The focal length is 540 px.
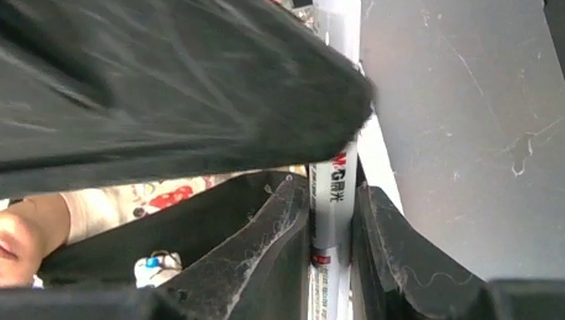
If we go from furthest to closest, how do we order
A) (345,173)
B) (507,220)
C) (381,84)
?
(381,84), (507,220), (345,173)

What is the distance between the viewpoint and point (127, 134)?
0.075 meters

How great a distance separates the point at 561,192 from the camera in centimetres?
32.3

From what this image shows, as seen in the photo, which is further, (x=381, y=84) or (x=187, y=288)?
(x=381, y=84)

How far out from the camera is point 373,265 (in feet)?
0.282

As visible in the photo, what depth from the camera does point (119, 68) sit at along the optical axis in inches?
2.85

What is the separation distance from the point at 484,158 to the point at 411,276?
345 mm

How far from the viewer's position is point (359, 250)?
11.2 cm

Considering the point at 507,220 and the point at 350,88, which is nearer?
the point at 350,88

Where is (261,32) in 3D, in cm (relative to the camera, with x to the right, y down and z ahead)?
(-0.3, -1.7, 7.0)

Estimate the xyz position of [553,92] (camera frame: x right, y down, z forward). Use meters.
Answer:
(0.163, -0.041, 0.304)

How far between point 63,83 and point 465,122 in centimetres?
37.5

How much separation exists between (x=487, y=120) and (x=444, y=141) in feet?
0.237

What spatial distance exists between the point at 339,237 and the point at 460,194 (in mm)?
353

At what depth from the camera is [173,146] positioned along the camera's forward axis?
0.246ft

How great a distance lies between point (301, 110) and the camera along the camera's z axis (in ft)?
0.238

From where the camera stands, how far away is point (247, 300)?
2.70 inches

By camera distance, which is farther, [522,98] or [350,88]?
[522,98]

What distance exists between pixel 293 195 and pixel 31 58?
66 millimetres

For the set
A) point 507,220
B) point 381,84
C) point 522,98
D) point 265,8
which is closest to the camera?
point 265,8

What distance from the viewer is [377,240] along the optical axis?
0.095m

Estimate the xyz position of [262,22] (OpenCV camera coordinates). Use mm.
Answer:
(-2, -18, 69)
